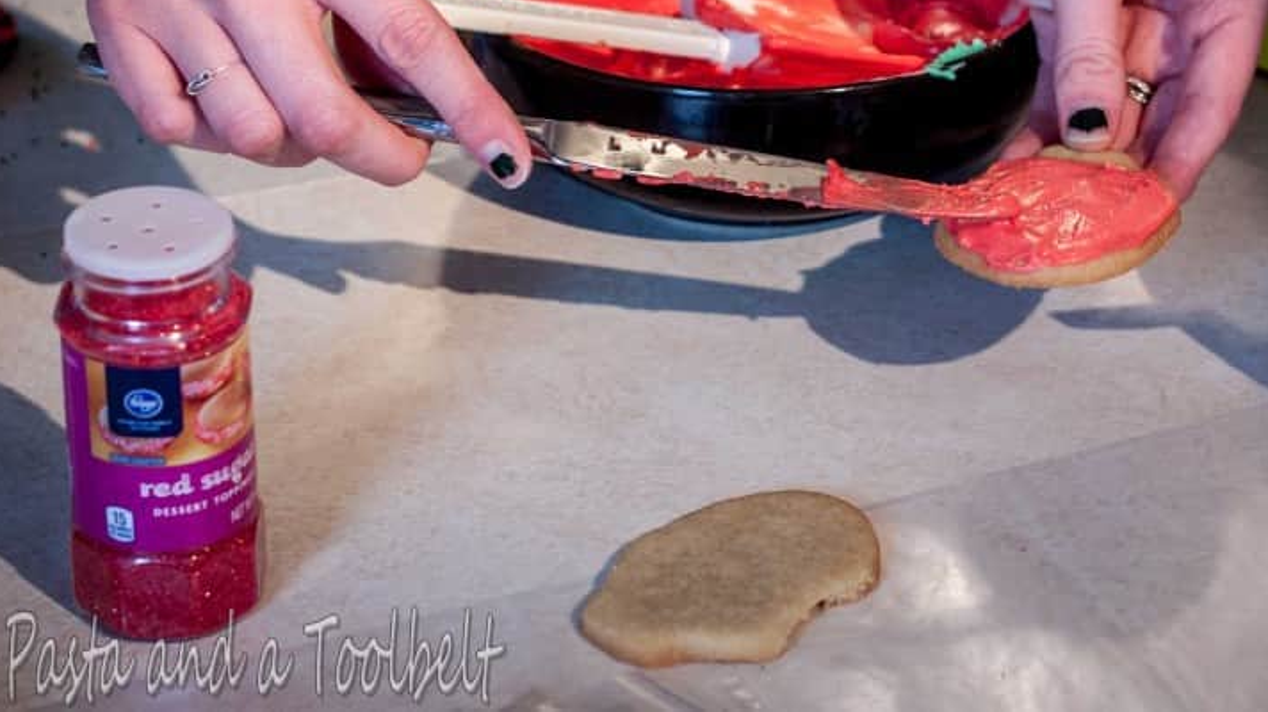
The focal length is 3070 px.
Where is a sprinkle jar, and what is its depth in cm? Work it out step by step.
Pixel: (157, 415)
Endpoints: (146, 189), (171, 638)
Apparent size = √((171 − 146)² + (638 − 189)²) = 450 px
Physical size ≈ 9.1 cm
Distance = focal length × physical size ÷ apparent size = 3070 × 9.1 ÷ 450 = 62.1 cm
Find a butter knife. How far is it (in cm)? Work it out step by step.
Pixel: (691, 166)
Endpoints: (79, 63), (1012, 209)
Apparent size = √((1012 − 79)² + (209 − 63)²) = 944 px
Physical size ≈ 21.7 cm
Distance = focal length × physical size ÷ apparent size = 3070 × 21.7 ÷ 944 = 70.6 cm
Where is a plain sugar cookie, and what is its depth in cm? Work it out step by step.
Pixel: (732, 577)
Endpoints: (579, 629), (875, 534)
Apparent size = √((875 − 579)² + (629 − 534)²) = 311 px
Physical size ≈ 6.7 cm
Distance = focal length × physical size ÷ apparent size = 3070 × 6.7 ÷ 311 = 66.1 cm
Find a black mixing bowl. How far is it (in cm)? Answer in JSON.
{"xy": [775, 118], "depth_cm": 72.4}
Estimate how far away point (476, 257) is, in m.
0.776
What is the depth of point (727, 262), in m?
0.777
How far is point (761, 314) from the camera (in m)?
0.757
